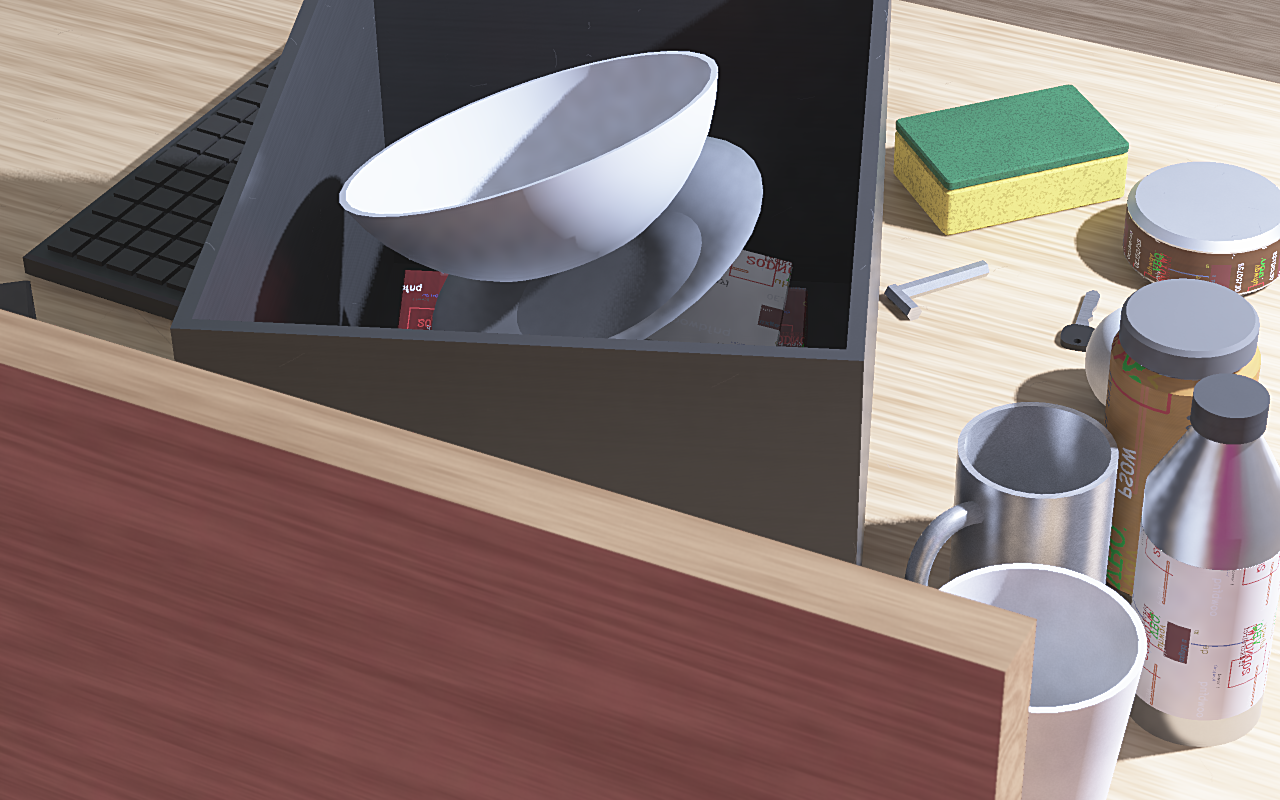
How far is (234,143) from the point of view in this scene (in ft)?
5.21

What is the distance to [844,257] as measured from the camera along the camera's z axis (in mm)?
1484

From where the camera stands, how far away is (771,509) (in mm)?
1109

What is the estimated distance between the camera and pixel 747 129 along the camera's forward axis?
4.740ft

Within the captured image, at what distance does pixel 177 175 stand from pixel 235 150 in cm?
3.8

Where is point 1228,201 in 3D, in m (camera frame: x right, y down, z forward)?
(0.303, -0.102, 1.491)

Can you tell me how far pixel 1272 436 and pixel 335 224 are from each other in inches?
18.01

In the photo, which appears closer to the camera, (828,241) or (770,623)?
(770,623)

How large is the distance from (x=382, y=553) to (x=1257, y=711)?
1.978ft

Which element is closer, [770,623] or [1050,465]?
[770,623]

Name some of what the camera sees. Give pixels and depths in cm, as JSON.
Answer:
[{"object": "can", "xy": [1204, 226], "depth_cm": 147.2}, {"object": "key", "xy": [1081, 329], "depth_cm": 145.5}]

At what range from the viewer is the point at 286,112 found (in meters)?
1.24

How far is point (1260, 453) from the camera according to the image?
3.767ft

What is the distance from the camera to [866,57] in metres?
1.41

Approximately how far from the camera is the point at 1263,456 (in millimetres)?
1149

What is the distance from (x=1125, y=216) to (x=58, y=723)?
0.82 meters

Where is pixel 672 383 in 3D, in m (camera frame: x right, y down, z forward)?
(0.012, -0.006, 1.079)
